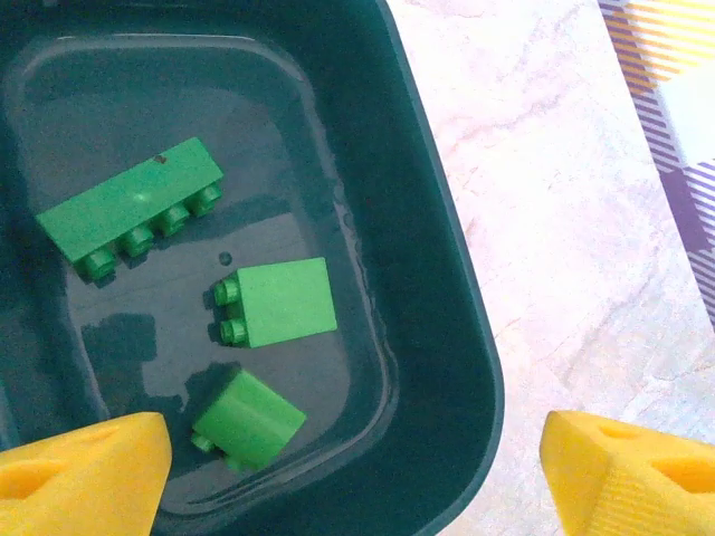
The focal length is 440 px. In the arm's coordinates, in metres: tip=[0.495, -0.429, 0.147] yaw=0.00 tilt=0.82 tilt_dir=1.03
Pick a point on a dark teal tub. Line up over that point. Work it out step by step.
Dark teal tub: pixel (447, 335)
Where the gripper would land: (246, 408)
Error right in the image ≈ 0.087 m
Error up in the image ≈ 0.028 m
Image right, in the arm's axes = (cos(yaw), sin(yaw)) = (cos(0.00), sin(0.00)) = (1.000, 0.000)
Image up, in the arm's axes = (-sin(yaw), cos(yaw)) = (0.000, 1.000)
Move = error right * image right + error up * image up = 0.087 * (1.000, 0.000) + 0.028 * (0.000, 1.000) = (0.087, 0.028) m
Goal = tip + move = (0.495, -0.429) + (0.087, 0.028) = (0.582, -0.401) m
Distance to move = sqrt(0.087^2 + 0.028^2) = 0.091 m
Lined up before moving (within 0.02 m)? 0.091 >= 0.02, so no
